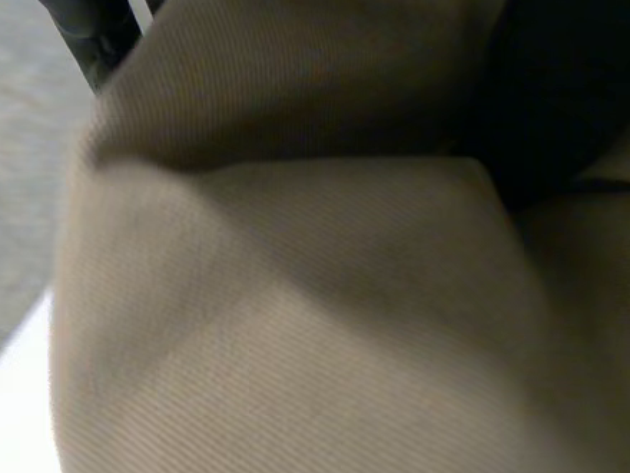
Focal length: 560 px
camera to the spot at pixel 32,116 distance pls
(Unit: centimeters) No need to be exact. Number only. 58
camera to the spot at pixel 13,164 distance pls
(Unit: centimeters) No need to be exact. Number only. 58
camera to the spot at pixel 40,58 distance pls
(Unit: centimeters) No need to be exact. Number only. 57
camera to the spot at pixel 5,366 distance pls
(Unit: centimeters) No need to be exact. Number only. 58
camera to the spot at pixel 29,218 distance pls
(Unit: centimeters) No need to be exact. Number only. 59
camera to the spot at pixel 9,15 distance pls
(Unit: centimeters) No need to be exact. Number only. 55
